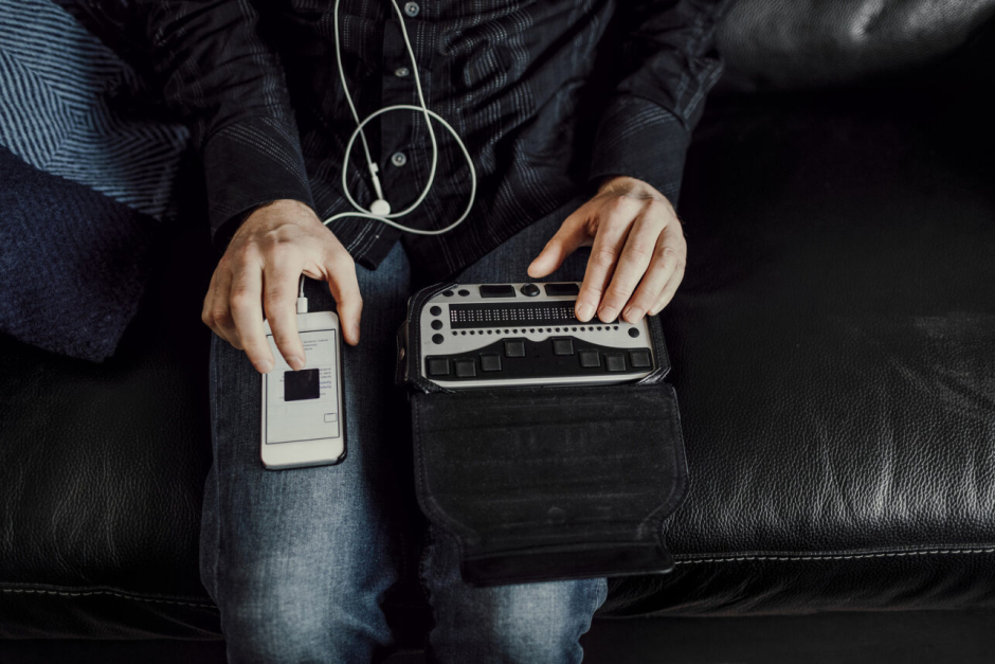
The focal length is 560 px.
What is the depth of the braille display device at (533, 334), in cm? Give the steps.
Opposite edges: (401, 349), (663, 343)
True size ≈ 26.5 cm
Size in the image = sqrt((663 - 401)^2 + (349 - 343)^2) = 262 px
Distance = focal length * true size / size in the image = 560 * 26.5 / 262 = 56.6 cm
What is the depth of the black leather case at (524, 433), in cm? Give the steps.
Opposite edges: (541, 283), (541, 581)
True size ≈ 27.7 cm
Size in the image = 581 - 283 = 298 px
Distance = focal length * true size / size in the image = 560 * 27.7 / 298 = 52.1 cm
